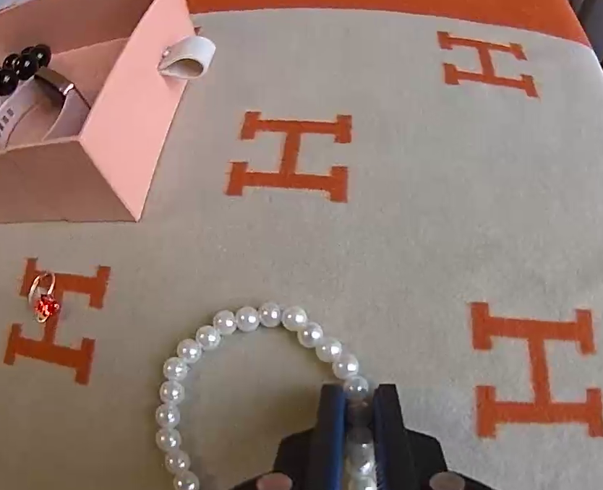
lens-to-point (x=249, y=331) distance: 140 millimetres.
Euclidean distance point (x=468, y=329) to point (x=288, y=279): 61 millimetres.
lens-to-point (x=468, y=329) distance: 132 millimetres.
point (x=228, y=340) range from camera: 140 millimetres.
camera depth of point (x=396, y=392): 114 millimetres.
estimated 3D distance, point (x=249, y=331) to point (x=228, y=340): 8 millimetres.
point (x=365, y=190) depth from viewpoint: 161 millimetres.
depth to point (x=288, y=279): 147 millimetres.
